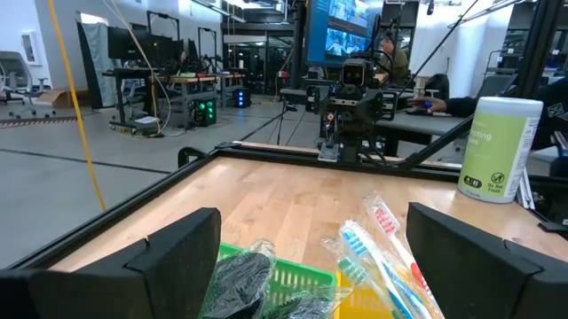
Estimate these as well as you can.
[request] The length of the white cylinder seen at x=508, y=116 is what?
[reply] That's around 21.0cm.
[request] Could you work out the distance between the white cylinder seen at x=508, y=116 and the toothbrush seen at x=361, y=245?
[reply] Best guess: 46.9cm.
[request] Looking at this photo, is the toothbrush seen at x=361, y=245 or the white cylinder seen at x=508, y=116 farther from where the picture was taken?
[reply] Probably the white cylinder.
